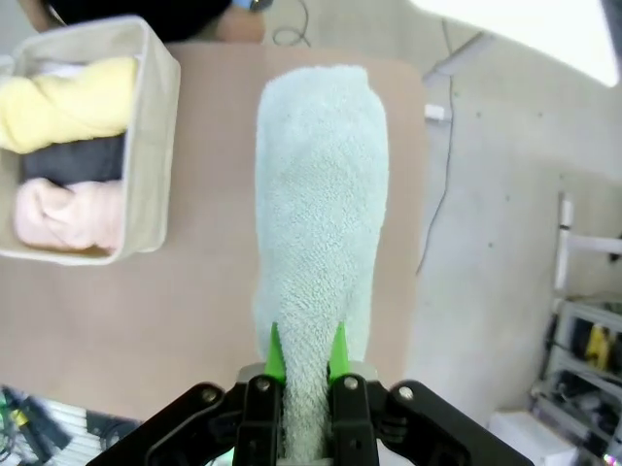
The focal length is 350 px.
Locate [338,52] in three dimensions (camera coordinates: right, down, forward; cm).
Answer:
(4.0, -28.1, 47.5)

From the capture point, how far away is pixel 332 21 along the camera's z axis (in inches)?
53.32

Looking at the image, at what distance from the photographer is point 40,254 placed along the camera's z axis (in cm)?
32.4

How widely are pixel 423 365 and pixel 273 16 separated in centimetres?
175.2

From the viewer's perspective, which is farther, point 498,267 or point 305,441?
point 498,267

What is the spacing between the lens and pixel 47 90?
0.988 ft

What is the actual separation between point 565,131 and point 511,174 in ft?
1.738

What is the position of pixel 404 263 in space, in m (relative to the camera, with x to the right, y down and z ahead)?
(0.138, 0.034, 0.510)

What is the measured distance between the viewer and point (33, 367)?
0.452m

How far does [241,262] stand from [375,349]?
0.789 feet

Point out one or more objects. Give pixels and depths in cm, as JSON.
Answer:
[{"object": "pink towel", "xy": [68, 216], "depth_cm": 35.9}, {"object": "grey-teal towel", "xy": [317, 222], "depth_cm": 14.5}]

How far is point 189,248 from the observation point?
0.472 metres

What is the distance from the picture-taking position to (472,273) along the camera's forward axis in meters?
1.554

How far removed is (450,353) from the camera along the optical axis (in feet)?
5.178

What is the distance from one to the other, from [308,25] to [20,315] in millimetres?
1474

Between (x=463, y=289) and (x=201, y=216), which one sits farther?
(x=463, y=289)

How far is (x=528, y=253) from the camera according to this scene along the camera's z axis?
158.6cm

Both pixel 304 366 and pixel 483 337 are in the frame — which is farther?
pixel 483 337
